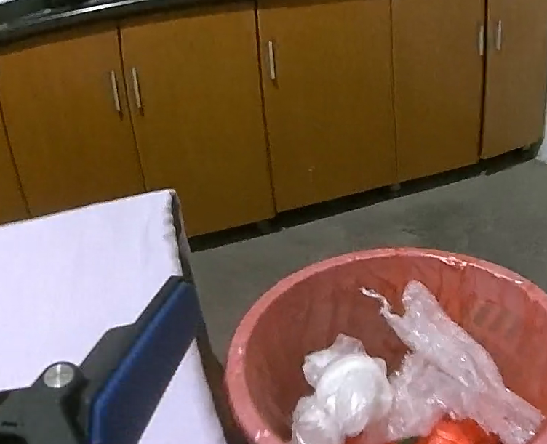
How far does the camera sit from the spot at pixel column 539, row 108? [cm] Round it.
151
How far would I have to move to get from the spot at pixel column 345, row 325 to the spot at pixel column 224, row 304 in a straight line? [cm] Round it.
76
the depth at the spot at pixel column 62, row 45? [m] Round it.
1.02
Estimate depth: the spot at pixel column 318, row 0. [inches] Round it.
45
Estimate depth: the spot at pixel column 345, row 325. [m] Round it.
0.45
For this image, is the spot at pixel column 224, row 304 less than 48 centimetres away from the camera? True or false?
false
